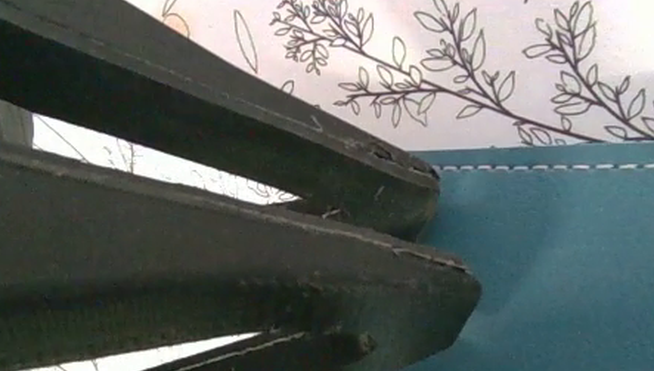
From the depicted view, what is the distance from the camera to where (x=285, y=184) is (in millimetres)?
86

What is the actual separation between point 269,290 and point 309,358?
0.89 inches

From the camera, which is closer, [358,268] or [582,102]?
[358,268]

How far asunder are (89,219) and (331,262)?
0.026m

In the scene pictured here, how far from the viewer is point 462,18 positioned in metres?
0.112

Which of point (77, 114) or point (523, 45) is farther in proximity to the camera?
point (523, 45)

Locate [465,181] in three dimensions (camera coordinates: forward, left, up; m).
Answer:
(0.095, -0.021, 0.001)

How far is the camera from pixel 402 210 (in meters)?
0.094

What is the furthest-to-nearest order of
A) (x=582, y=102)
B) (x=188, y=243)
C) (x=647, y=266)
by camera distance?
(x=582, y=102) > (x=647, y=266) > (x=188, y=243)

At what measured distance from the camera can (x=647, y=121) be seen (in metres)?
0.097

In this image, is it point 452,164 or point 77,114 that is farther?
point 452,164

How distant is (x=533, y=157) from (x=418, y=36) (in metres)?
0.037

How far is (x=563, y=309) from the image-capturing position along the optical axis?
0.085 metres

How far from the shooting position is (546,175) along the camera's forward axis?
8.8 centimetres

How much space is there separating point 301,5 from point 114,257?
0.291 ft

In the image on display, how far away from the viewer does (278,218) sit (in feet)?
0.218

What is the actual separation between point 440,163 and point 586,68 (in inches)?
1.11

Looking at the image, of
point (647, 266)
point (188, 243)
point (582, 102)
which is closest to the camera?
point (188, 243)

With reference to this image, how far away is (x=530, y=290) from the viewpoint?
8.8 cm

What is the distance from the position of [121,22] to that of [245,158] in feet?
0.070

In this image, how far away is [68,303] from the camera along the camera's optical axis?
0.049m

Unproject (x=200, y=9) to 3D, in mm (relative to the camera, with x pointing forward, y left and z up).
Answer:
(145, 28, 38)

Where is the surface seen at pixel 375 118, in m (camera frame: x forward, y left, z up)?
(0.122, -0.009, 0.012)
